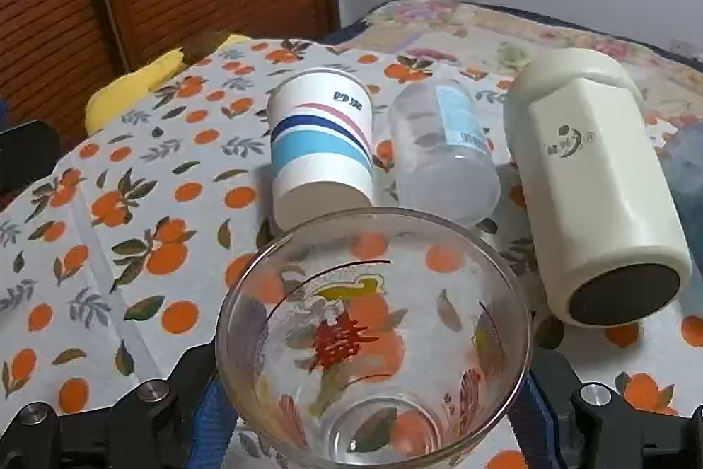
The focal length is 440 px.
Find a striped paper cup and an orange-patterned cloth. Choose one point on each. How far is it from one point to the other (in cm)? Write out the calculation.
Striped paper cup: pixel (319, 112), depth ~ 22.9 cm
Orange-patterned cloth: pixel (87, 288), depth ~ 21.5 cm
Offset in the image plane ~ 17.3 cm
Depth offset = 22.9 - 21.5 = 1.4 cm
Distance = sqrt(offset in the image plane**2 + depth offset**2) = sqrt(17.3**2 + 1.4**2) = 17.4 cm
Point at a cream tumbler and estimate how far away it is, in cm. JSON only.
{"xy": [614, 259], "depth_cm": 14.5}
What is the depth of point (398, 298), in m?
0.110
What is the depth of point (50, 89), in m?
0.624
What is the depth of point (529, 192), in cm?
20.8
